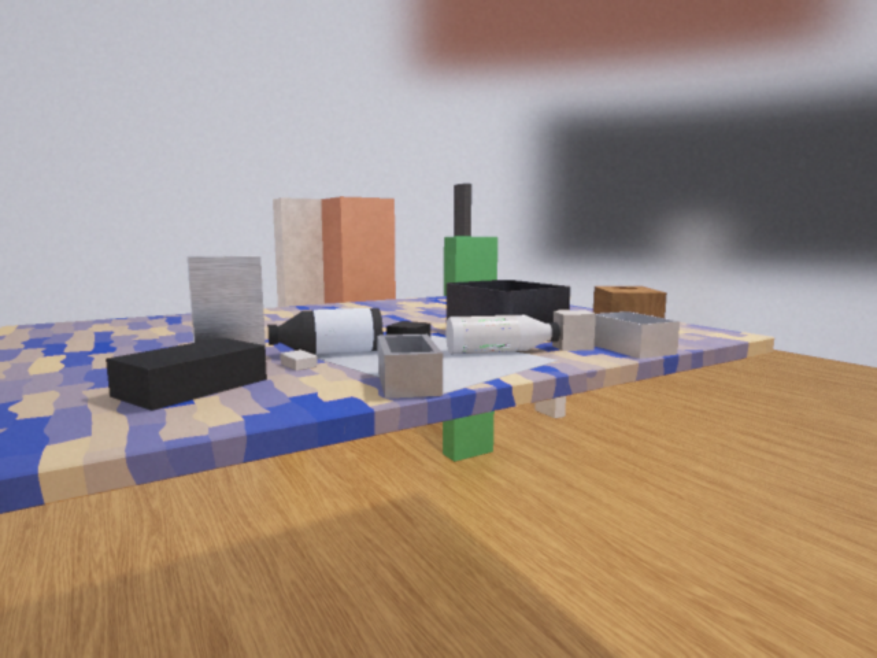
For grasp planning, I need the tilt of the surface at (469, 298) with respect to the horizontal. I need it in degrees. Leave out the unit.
90

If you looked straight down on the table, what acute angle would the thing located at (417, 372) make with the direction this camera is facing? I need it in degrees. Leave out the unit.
10

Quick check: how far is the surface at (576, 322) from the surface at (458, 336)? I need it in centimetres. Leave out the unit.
19

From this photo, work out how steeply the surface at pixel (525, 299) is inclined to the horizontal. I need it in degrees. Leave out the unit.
90

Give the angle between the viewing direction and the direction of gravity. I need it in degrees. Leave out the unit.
80

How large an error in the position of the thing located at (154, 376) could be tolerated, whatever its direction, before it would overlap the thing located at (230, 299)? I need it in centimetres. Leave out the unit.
3

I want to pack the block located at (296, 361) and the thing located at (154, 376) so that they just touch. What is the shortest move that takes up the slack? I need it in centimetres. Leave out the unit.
5

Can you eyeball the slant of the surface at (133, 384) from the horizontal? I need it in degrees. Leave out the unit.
90

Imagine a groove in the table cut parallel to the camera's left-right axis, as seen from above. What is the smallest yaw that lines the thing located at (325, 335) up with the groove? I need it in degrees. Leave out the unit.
18

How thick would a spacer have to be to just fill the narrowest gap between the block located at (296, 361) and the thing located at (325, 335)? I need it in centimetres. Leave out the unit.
1

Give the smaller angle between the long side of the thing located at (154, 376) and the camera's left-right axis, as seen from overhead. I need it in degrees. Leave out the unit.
56

